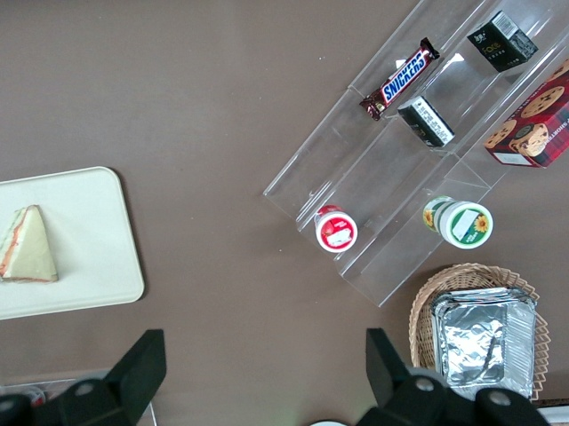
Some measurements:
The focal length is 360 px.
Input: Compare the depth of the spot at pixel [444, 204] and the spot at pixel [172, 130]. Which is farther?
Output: The spot at pixel [172, 130].
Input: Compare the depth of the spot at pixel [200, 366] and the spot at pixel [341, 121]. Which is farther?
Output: The spot at pixel [200, 366].
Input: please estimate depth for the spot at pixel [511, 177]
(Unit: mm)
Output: About 601 mm.
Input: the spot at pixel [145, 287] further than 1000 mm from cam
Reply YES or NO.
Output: NO.
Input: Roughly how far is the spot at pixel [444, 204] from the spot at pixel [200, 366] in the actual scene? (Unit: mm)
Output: About 540 mm.
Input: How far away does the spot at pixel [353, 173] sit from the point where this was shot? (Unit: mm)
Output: About 605 mm.
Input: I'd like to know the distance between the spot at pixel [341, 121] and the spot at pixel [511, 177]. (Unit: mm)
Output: About 303 mm.
